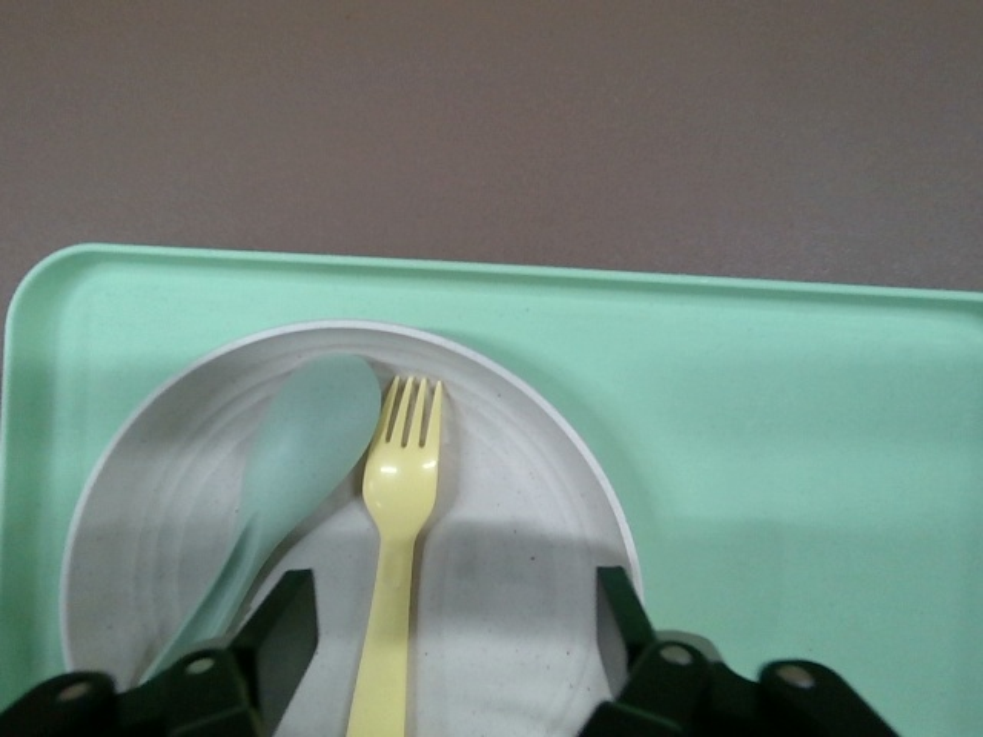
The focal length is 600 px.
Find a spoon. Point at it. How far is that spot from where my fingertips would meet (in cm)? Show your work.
Where the fingertips would meet: at (456, 587), depth: about 16.4 cm
Spoon: at (315, 429), depth: about 19.3 cm
Ahead = object depth - fingertip depth = 19.3 - 16.4 = 2.9 cm
Right of the fingertips: about -4.8 cm
Down from the fingertips: about -4.1 cm
Straight-line distance = sqrt(ahead^2 + right^2 + down^2) = sqrt(2.9^2 + (-4.8)^2 + (-4.1)^2) = 6.9 cm
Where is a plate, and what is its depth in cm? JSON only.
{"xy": [527, 521], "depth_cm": 21.8}
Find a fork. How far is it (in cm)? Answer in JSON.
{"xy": [404, 452], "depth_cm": 20.4}
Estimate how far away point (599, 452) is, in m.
0.22
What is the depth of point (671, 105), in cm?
21.8
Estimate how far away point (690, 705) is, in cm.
9.5
